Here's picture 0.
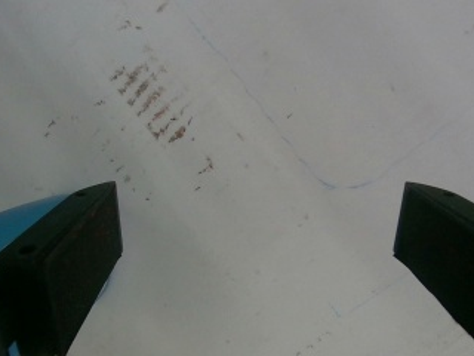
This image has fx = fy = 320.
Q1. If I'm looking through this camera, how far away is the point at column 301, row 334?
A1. 257 mm

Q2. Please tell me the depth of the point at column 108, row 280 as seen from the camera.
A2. 267 mm

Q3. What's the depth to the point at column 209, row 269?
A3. 259 mm

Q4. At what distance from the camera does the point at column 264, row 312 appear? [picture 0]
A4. 258 mm

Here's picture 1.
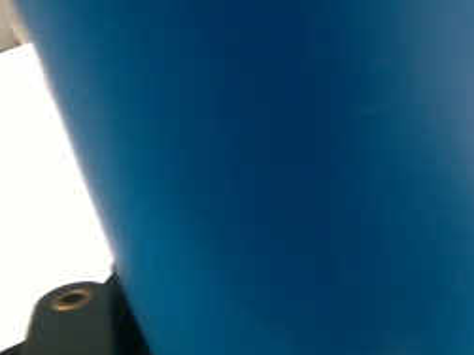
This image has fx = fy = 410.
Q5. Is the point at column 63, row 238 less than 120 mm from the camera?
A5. nope

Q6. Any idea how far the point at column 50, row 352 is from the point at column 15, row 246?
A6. 149 mm

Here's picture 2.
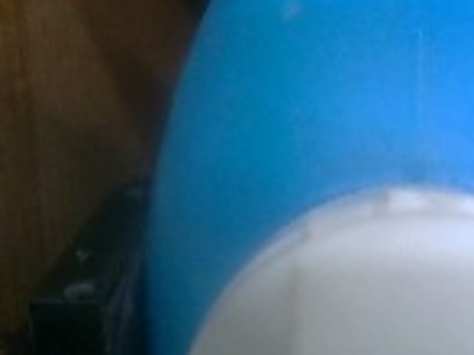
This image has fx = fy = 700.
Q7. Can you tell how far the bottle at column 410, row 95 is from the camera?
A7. 71 mm

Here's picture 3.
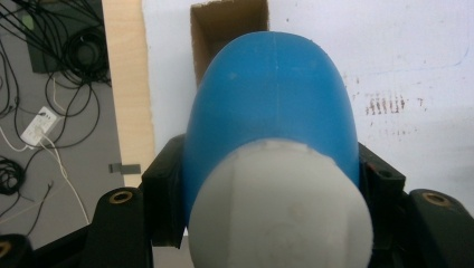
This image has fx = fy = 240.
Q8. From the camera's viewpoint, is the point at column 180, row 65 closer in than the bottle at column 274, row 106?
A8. nope

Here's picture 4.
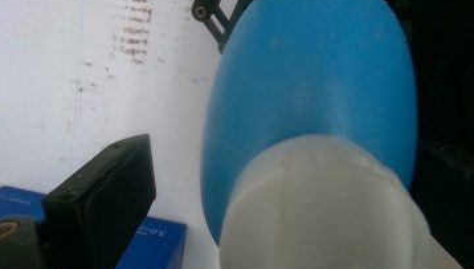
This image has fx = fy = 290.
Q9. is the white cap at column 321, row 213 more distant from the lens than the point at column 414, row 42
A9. nope

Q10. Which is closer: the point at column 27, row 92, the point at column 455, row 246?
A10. the point at column 455, row 246

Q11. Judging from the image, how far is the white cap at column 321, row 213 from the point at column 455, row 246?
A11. 47 mm

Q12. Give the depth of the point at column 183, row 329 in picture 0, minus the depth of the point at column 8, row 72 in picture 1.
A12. -166 mm

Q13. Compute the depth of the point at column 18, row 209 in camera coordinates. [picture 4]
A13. 338 mm

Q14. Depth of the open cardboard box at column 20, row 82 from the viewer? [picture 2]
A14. 99 mm

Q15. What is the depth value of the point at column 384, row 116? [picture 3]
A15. 460 mm

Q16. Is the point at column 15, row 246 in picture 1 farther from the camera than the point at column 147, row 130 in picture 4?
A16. nope

